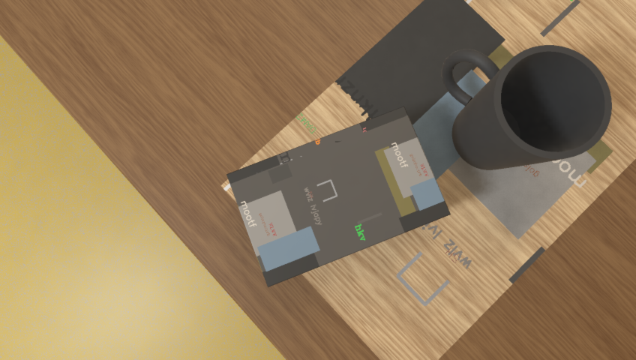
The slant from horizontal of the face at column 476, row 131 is 86°.
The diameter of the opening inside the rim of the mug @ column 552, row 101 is 7.4 centimetres.
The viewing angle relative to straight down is 6°.
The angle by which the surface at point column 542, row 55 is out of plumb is 3°.
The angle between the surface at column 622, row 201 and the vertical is 90°.
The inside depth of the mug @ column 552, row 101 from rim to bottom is 10.1 centimetres.
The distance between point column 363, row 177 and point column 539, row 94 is 17.1 centimetres.
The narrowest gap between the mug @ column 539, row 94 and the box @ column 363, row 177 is 4.4 centimetres.
